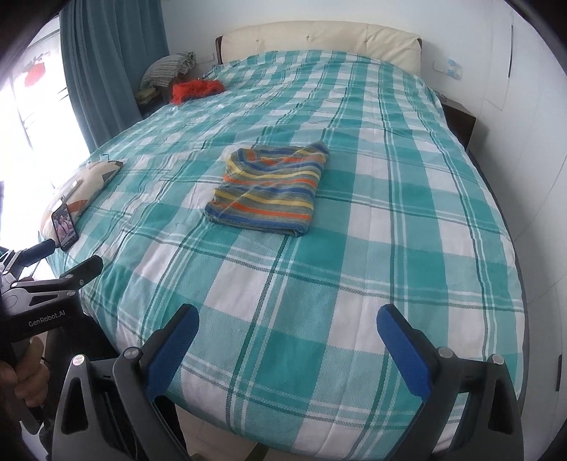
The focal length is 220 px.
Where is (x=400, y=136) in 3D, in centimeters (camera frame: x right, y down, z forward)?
(34.1, -31.6, 52.7)

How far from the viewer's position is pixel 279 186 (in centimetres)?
38.3

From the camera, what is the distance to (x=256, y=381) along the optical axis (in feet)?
0.72

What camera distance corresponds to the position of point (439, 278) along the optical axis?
27.3 centimetres

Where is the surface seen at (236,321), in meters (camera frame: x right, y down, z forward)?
(-0.065, 0.101, 0.265)

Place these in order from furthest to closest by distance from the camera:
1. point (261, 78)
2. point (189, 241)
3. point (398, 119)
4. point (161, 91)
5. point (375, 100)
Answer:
1. point (161, 91)
2. point (261, 78)
3. point (375, 100)
4. point (398, 119)
5. point (189, 241)

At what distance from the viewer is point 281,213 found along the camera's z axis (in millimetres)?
352

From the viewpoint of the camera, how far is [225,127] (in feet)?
2.09

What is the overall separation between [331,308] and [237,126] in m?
0.63

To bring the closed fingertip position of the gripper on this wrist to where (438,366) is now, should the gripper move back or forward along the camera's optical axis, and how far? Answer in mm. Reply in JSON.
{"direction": "back", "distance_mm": 73}

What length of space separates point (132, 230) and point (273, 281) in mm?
340

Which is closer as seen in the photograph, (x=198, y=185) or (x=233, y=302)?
(x=233, y=302)

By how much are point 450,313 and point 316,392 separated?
217 mm

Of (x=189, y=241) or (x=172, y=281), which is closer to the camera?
(x=172, y=281)

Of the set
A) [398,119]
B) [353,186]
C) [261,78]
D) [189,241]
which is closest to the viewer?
[189,241]

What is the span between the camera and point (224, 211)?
14.03 inches

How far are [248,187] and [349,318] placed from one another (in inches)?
11.38

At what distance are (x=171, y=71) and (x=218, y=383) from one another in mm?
2443

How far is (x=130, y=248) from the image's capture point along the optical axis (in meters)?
0.36

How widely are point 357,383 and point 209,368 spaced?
18.2 cm

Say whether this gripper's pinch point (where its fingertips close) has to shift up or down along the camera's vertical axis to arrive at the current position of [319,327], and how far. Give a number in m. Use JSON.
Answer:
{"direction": "down", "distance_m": 0.067}

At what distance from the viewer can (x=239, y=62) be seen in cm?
129.5

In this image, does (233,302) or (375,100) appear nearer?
(233,302)

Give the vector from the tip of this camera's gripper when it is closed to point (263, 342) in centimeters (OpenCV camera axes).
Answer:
(-2.9, 8.5, 11.8)

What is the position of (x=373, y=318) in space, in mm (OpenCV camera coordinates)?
(113, 97, 254)

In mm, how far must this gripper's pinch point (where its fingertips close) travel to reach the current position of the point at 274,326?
147

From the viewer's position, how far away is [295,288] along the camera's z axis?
0.29 metres
